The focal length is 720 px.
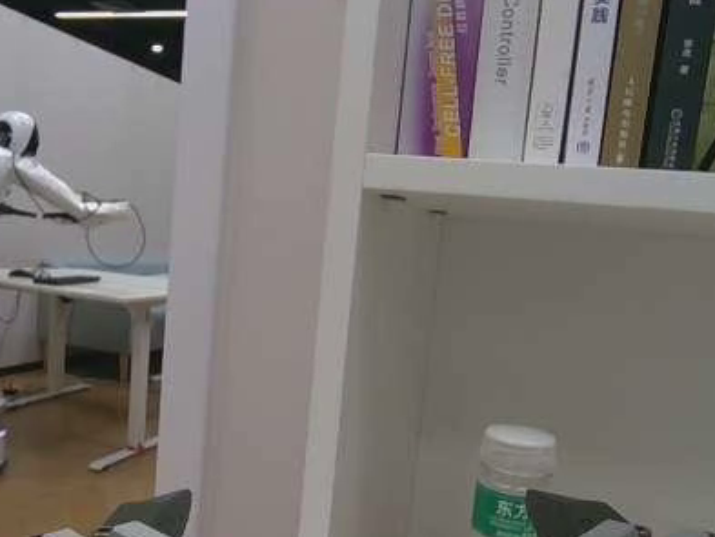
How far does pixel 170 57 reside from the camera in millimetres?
6183

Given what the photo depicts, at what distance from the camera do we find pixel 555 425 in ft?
1.899

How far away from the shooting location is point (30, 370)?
412.6 centimetres

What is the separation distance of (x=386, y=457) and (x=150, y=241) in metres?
5.018

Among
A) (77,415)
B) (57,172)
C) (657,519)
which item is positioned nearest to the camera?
(657,519)

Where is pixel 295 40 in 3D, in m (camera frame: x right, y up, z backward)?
(-0.056, 0.201, -0.653)

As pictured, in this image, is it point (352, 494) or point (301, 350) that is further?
point (301, 350)

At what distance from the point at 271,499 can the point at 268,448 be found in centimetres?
5.0

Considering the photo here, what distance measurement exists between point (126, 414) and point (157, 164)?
2.367m

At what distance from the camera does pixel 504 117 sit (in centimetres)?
41.4

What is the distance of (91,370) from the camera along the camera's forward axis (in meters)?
4.387

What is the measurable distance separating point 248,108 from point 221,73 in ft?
0.126

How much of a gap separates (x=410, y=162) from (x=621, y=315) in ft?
0.915

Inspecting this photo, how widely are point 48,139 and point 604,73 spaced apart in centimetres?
451.5

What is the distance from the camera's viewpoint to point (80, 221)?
2688 millimetres

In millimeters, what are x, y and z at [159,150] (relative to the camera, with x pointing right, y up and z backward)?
(-1494, 883, -5388)

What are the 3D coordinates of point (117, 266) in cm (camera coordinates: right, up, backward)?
(-129.8, 1.0, -380.5)

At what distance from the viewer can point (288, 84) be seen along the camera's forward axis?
0.656 m

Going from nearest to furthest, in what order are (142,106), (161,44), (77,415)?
(77,415), (142,106), (161,44)

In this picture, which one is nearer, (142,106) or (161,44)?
(142,106)

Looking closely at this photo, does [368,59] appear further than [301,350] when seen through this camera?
No

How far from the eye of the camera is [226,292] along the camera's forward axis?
0.676 metres

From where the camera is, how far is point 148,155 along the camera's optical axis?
527.3cm
